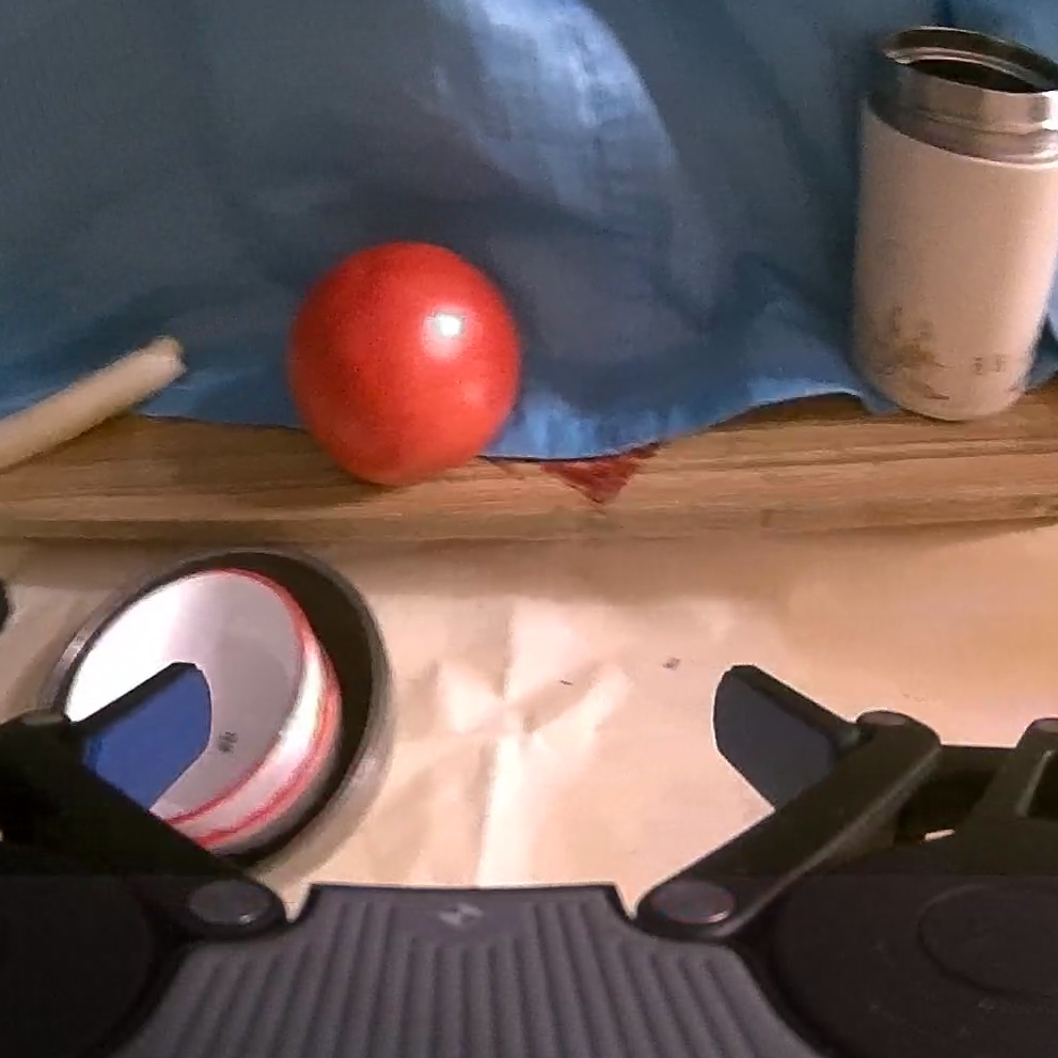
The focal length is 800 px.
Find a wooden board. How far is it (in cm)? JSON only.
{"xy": [811, 464], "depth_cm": 22.1}
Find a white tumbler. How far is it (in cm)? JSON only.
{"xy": [972, 151], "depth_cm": 16.1}
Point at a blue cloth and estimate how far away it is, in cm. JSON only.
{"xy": [34, 60], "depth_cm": 22.0}
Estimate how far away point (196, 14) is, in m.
0.193
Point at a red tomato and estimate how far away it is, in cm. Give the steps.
Location: (401, 353)
Opposite edges: (356, 253), (450, 468)
Size in pixels = √((450 − 356)² + (468 − 253)²) = 235 px
True size ≈ 6.8 cm
Depth = focal length × true size ÷ size in pixels = 800 × 6.8 ÷ 235 = 23.1 cm
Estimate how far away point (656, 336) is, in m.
0.258
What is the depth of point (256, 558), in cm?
26.6
